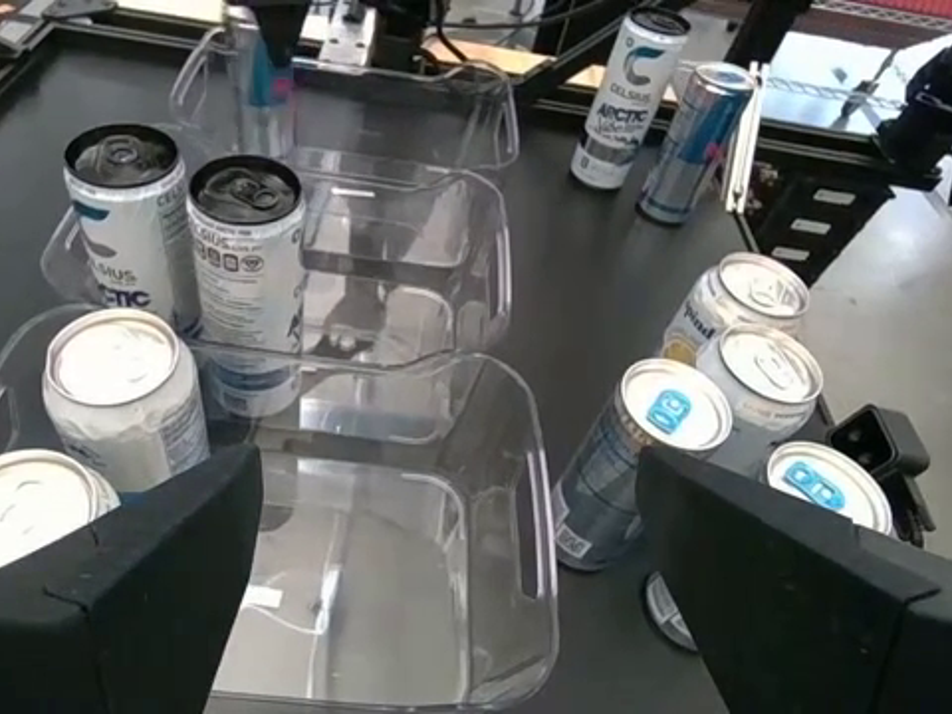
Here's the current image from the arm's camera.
(1) Is it untrue that the black-topped can at (244, 189) is not left of the blue-tabbed can at (720, 86)?
Solution: Yes
(2) If the robot turns its camera a little to the right, does the black-topped can at (244, 189) move toward the middle of the view?
Solution: No
(3) Suppose a person claims the blue-tabbed can at (720, 86) is closer to the lens than the silver-topped soda can at (121, 373). Is that person right or wrong?
Solution: Wrong
(4) Which of the black-topped can at (244, 189) or the blue-tabbed can at (720, 86) could a straight wire from the camera reach using the shorter length?
Solution: The black-topped can
(5) If the image were rotated 90 degrees clockwise, would the silver-topped soda can at (121, 373) be above or below the blue-tabbed can at (720, 86)?
Solution: Above
